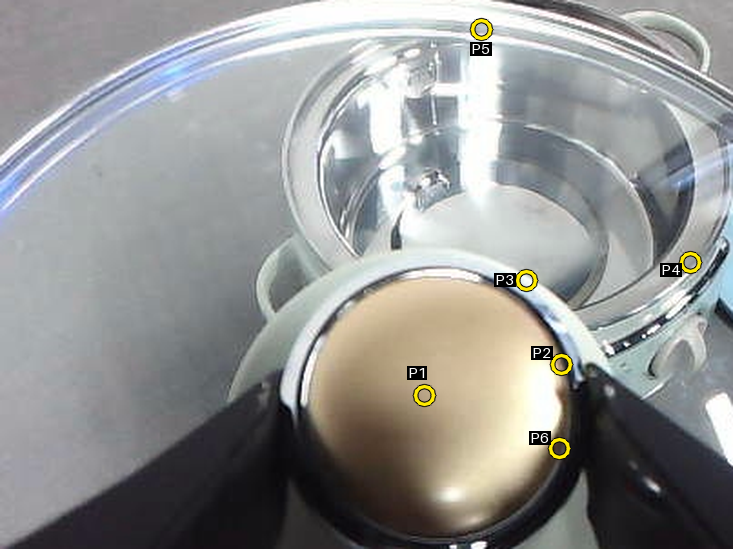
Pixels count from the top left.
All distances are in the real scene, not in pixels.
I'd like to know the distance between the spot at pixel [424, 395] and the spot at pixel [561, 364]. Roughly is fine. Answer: Looks like 2 centimetres.
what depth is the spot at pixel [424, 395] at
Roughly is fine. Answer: Around 11 centimetres.
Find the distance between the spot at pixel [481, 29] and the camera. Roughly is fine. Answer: Maybe 20 centimetres.
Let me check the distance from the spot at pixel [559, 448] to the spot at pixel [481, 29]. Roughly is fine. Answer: I'd say 13 centimetres.
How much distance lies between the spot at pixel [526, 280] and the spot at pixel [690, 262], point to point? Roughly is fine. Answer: Close to 31 centimetres.
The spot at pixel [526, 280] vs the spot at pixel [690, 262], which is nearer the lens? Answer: It's the spot at pixel [526, 280].
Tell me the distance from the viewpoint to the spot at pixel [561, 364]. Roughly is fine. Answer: Roughly 11 centimetres from the viewpoint.
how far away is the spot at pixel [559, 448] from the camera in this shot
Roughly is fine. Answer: I'd say 11 centimetres.
